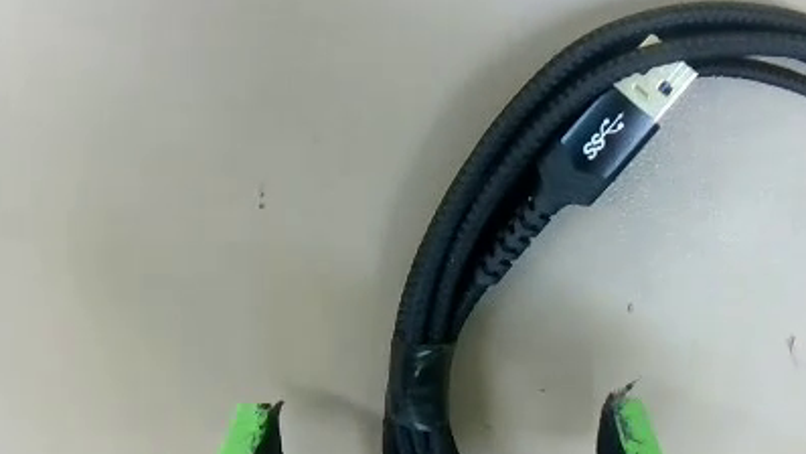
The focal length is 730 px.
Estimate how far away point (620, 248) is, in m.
0.154
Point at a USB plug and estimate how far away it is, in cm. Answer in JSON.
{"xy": [586, 159], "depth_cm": 13.4}
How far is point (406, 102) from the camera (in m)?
0.145
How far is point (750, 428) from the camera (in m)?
0.168
